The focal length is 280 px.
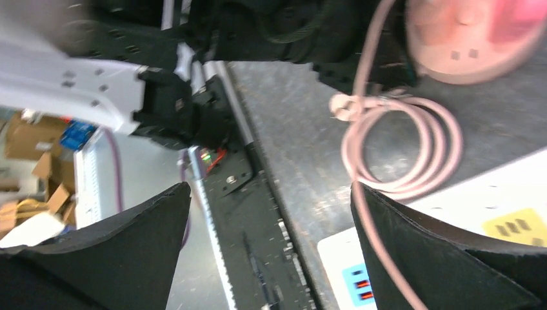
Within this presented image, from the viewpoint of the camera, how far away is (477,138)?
0.806ft

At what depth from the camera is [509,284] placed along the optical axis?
5.2cm

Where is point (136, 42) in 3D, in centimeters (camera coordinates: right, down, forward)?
(-7.4, -6.2, 15.0)

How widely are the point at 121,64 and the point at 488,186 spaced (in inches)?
14.34

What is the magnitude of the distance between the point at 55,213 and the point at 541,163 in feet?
10.022

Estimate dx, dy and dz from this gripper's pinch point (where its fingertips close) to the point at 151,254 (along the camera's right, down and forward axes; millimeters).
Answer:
(-43, 19, -48)

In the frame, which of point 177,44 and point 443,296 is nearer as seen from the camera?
point 443,296

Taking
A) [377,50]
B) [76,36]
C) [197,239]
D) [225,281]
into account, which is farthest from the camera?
[197,239]

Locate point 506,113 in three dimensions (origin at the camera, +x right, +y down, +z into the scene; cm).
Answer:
(20.0, -3.6, 23.6)

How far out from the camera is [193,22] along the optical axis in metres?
0.165

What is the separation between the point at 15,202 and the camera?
8.168 ft

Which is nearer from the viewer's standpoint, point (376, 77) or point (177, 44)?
point (177, 44)

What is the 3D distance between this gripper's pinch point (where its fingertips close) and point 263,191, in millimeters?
228

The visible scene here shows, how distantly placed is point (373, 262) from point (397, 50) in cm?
19.0

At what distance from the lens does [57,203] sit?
2.396 metres

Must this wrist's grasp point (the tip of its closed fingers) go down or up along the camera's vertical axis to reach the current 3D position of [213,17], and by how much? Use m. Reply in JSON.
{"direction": "up", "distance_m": 0.095}

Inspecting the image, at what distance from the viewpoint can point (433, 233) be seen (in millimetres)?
80

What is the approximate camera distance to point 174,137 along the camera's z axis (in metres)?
0.343

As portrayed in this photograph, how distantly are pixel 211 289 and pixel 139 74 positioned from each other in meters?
0.307

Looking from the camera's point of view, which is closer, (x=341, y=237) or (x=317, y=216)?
(x=341, y=237)

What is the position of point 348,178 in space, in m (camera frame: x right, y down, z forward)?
(0.085, 0.025, 0.311)

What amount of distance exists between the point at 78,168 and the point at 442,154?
34.26 inches

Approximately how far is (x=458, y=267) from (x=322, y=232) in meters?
0.265

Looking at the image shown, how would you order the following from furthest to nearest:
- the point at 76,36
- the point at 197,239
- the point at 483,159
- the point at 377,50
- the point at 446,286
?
the point at 197,239 → the point at 483,159 → the point at 377,50 → the point at 76,36 → the point at 446,286

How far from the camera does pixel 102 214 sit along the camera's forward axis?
2.133 ft

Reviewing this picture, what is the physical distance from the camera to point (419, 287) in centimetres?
8.0

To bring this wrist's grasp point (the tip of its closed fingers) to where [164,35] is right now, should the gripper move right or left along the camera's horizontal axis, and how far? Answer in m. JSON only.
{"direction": "left", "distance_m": 0.056}
